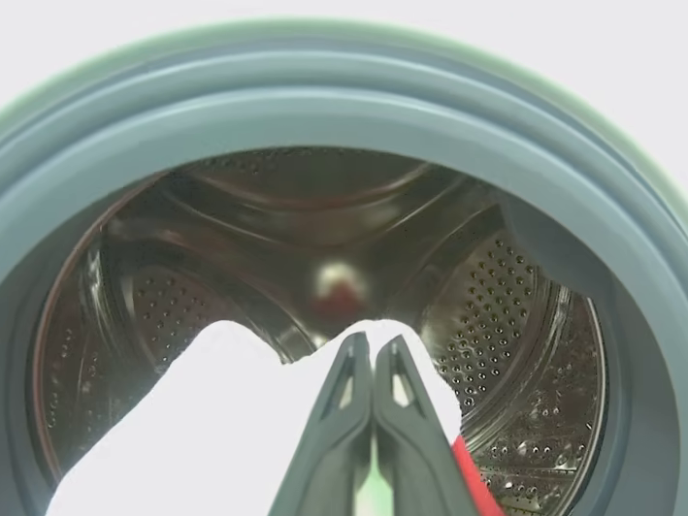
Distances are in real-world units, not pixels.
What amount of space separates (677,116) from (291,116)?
113 mm

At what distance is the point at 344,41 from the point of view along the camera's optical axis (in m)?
0.132

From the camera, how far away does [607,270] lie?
0.155 metres

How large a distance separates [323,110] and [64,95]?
0.070m

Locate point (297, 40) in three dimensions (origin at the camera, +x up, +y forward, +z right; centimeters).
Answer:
(5.8, 13.2, -1.2)

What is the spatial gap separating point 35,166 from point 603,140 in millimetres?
164

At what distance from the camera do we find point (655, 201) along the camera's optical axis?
138mm

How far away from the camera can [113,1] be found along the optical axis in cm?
13.1

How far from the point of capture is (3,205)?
0.474 feet

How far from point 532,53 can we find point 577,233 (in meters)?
0.054

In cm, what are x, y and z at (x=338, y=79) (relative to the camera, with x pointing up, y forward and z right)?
(4.8, 13.3, -0.1)

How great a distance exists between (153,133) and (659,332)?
16.9cm

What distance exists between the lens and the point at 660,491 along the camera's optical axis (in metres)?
0.164

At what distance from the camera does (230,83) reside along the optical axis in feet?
0.443

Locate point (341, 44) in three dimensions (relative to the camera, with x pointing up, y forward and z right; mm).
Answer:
(58, 132, 0)

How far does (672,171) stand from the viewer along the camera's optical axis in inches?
5.39

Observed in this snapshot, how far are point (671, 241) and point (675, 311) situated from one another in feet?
0.080

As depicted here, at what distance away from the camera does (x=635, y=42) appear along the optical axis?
0.128 meters
